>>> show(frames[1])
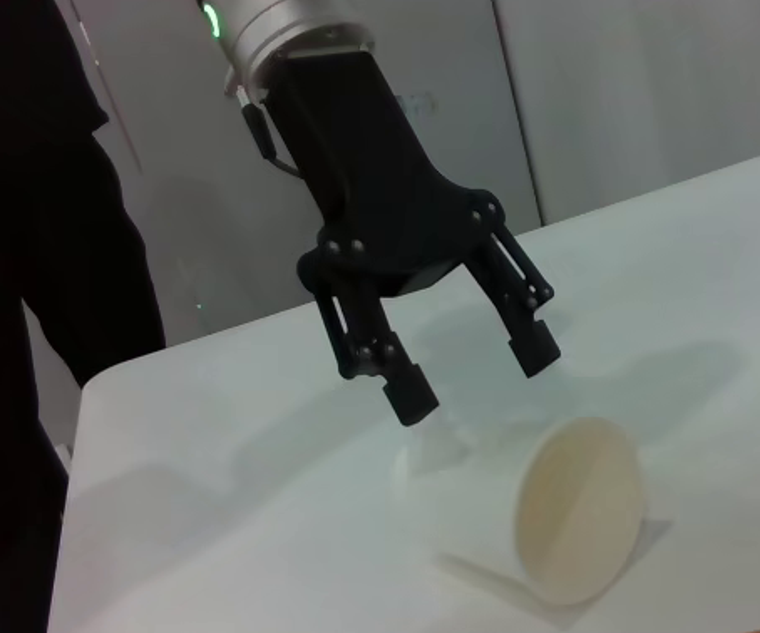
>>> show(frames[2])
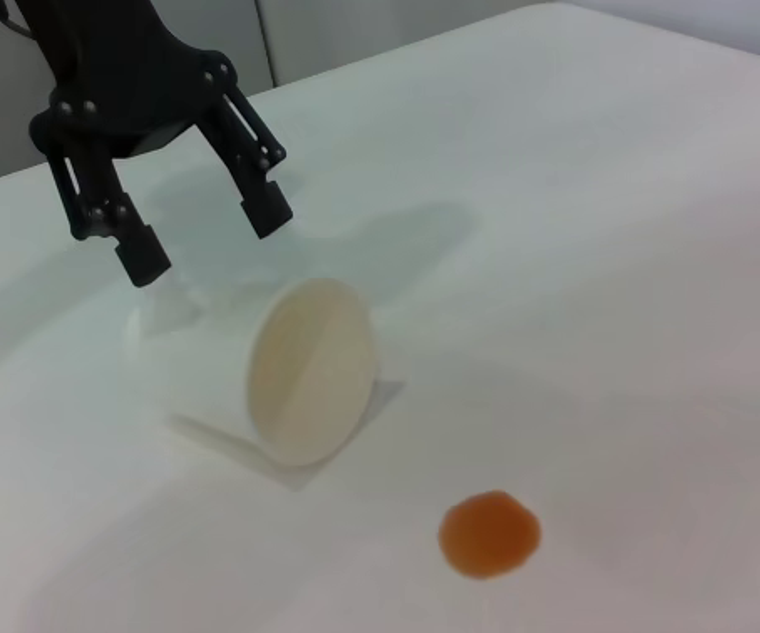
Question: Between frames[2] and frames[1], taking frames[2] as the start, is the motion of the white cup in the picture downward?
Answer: yes

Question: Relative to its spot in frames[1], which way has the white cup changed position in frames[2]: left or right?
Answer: left

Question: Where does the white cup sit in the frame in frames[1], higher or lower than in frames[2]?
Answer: lower

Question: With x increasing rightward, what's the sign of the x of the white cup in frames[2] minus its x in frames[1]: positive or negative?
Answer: negative

